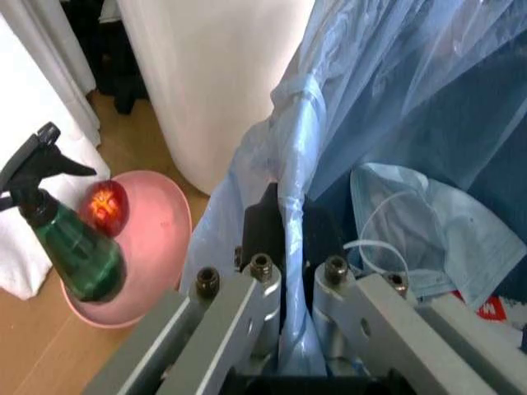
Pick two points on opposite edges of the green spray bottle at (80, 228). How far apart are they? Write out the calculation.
Actual span ≈ 20.7 cm
Edge pixels: (15, 153), (124, 279)
Span in the image = √((124 - 15)² + (279 - 153)²) = 167 px
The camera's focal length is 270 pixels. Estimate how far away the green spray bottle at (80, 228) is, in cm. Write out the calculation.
Depth = focal length · actual span / span in the image = 270 · 20.7 / 167 = 33.5 cm
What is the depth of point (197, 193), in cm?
50.0
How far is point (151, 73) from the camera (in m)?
0.358
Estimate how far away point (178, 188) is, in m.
0.470
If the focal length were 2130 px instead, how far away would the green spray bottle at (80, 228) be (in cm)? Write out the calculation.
Depth = focal length · actual span / span in the image = 2130 · 20.7 / 167 = 264.0 cm
